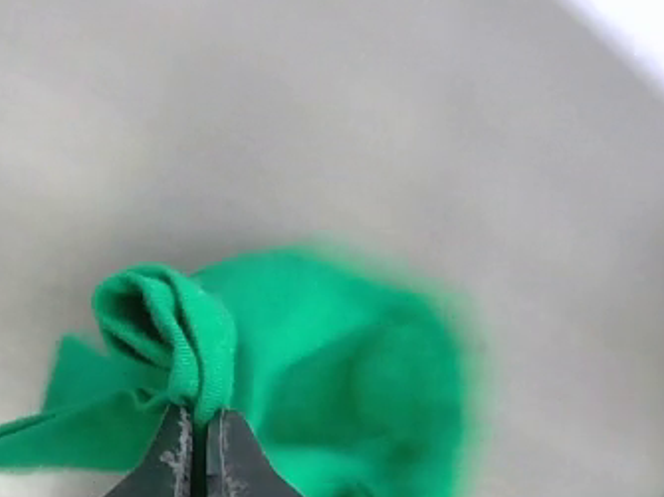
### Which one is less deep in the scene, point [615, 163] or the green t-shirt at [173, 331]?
The green t-shirt at [173, 331].

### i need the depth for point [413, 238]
54 cm.

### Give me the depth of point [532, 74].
66 cm.

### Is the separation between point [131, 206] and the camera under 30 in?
Yes.

